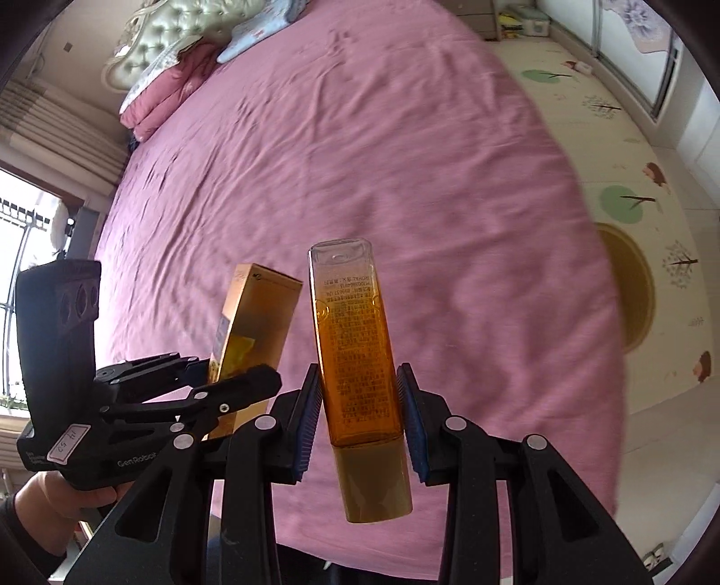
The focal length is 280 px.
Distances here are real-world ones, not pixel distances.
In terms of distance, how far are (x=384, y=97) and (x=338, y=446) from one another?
0.486m

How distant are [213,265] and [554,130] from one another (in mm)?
596

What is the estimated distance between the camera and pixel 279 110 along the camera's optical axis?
47.9cm

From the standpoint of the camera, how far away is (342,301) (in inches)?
4.75

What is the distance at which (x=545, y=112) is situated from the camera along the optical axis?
0.269 meters

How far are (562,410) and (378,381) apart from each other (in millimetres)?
220

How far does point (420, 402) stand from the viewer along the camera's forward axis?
0.090 m

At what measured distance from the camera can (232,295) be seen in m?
0.150

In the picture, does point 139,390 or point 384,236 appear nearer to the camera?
point 139,390

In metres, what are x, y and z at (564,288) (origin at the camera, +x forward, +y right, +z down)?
(0.227, 0.213, -0.014)

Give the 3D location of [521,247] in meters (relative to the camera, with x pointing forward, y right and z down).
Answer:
(0.252, 0.173, -0.059)

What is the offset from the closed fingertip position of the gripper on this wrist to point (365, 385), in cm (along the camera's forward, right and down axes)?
(-2.2, 0.2, -0.3)

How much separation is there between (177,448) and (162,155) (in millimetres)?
1253

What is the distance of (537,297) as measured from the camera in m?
0.237

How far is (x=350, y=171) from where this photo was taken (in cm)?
35.8

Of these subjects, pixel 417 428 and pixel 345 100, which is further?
pixel 345 100

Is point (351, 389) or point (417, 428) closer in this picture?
point (417, 428)

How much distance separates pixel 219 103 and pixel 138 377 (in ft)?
3.261

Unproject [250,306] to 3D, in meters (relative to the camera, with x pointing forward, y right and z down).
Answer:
(0.146, -0.060, 0.002)

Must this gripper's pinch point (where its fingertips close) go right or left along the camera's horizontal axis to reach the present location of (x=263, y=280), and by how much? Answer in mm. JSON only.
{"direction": "left", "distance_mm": 54}

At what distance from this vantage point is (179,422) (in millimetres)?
85

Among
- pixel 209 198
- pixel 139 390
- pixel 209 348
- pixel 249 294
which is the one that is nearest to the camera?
pixel 139 390

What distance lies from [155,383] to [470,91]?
510 millimetres

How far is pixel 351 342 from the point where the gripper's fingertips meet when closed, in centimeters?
2.5

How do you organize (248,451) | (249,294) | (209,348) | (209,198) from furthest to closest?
1. (209,198)
2. (209,348)
3. (249,294)
4. (248,451)

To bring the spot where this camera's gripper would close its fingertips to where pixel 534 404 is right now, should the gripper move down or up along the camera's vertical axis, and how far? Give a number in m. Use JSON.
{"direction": "down", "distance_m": 0.061}

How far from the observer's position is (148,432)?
7.3cm
